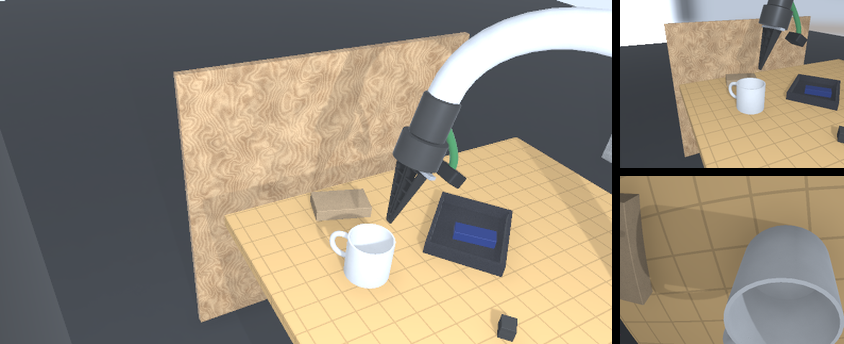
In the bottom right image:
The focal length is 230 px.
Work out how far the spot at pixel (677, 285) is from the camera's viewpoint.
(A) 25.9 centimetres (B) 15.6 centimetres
(A)
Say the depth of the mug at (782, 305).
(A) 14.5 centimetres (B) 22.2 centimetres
(B)
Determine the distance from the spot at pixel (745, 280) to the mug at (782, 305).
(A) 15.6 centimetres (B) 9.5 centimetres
(B)
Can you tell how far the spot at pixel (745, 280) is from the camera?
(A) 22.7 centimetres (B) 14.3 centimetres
(B)
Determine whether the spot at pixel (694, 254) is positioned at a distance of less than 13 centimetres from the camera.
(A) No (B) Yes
(A)
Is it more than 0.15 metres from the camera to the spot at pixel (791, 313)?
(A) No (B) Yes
(B)
